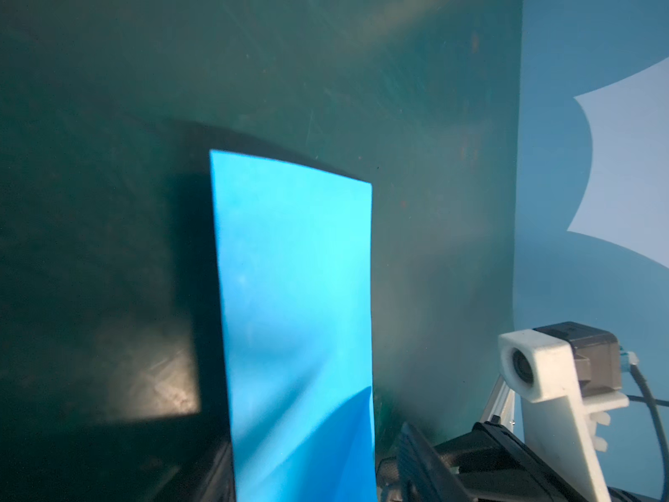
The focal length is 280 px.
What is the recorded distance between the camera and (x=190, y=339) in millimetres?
80

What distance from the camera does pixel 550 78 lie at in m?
0.52

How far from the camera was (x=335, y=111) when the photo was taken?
130 millimetres

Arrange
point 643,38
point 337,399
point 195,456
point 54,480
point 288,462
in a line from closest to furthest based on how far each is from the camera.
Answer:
point 54,480, point 195,456, point 288,462, point 337,399, point 643,38

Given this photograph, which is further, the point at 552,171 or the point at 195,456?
the point at 552,171

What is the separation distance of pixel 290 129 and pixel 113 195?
0.211 feet

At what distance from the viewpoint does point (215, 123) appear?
3.38 inches

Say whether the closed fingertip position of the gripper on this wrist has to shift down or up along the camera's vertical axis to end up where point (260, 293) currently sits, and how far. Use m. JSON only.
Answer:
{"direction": "up", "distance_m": 0.043}

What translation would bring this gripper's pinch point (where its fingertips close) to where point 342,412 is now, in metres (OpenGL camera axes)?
(0.010, -0.016, -0.040)

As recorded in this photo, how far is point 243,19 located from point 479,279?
0.35 m

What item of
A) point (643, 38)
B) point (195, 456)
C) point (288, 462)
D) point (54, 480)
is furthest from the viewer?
point (643, 38)

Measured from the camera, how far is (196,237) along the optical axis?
81 millimetres

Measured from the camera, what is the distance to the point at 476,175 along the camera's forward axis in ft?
1.07

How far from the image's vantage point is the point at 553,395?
149 millimetres

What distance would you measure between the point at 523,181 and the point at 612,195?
13.1 cm

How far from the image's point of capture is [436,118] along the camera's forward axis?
226mm

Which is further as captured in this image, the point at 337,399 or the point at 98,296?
the point at 337,399

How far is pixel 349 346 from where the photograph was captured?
5.23 inches

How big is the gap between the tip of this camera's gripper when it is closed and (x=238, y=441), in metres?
0.03

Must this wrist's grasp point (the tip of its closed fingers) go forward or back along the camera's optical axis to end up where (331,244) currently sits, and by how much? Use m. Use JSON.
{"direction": "forward", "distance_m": 0.027}

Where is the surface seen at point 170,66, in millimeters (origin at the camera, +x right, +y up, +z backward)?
(-45, 46, -76)

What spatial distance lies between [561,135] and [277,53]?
23.85 inches

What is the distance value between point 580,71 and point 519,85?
0.279 ft

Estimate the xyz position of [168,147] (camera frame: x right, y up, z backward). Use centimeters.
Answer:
(-4.5, 2.6, -7.5)

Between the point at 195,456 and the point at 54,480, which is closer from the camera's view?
the point at 54,480

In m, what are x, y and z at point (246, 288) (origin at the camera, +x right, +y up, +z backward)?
(-0.028, -0.011, -0.086)

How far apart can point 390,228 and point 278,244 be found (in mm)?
96
